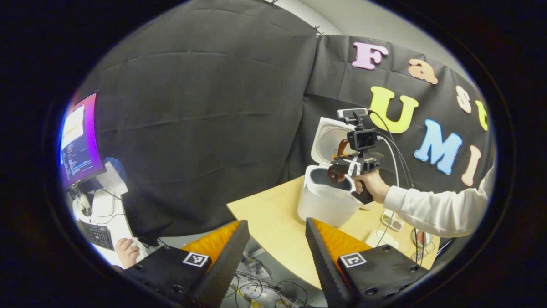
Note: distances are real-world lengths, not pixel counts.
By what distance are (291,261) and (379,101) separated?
114.4cm

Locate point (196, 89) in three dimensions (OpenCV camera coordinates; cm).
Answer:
(-40.1, -38.7, 61.1)

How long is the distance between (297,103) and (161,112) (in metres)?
0.988

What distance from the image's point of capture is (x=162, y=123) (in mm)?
566

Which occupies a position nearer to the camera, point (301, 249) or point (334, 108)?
point (301, 249)

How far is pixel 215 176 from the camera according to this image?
918mm

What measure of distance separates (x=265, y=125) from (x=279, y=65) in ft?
1.723

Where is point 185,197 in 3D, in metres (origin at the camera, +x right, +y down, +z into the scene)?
(-0.604, 0.330, 0.812)

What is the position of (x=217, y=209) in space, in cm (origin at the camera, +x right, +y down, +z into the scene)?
(-46.0, 50.4, 103.9)

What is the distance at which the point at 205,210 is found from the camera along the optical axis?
3.168 ft

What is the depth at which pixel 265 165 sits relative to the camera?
3.914 ft

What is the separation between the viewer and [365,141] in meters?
0.307

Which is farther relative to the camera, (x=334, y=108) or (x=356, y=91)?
(x=334, y=108)

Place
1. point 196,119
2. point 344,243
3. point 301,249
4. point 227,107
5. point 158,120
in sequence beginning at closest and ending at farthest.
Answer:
point 344,243
point 301,249
point 158,120
point 196,119
point 227,107

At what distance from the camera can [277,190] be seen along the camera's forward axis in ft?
2.469

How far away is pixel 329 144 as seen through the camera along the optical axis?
27.42 inches

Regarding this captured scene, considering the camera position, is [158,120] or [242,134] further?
[242,134]

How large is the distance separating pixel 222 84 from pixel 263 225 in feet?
2.690

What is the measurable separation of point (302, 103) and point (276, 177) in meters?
0.805

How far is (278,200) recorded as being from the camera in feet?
2.217

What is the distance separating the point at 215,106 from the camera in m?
0.730

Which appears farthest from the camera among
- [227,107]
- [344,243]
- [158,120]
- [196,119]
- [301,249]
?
[227,107]

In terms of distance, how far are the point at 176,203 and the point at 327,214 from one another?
929 mm
